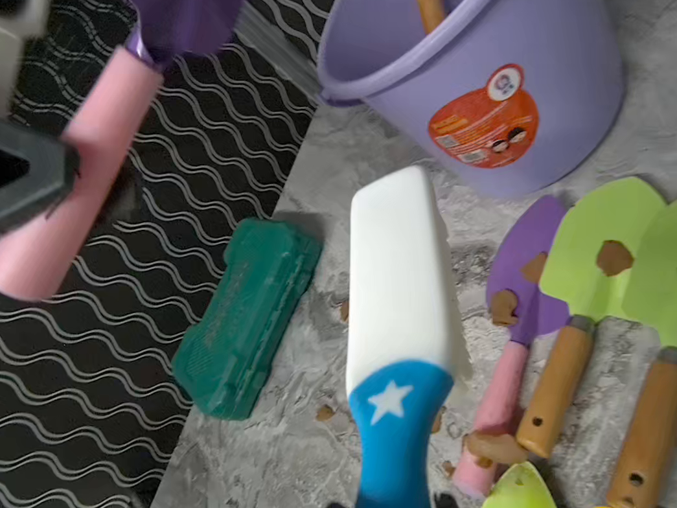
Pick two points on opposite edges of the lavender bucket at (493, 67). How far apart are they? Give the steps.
Physical span ≈ 22.9 cm
Edges: (320, 47), (618, 47)
Apparent span = 618 − 320 = 298 px
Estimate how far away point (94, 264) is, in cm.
62.1
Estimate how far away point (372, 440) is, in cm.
10.0
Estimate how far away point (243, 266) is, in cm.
60.0
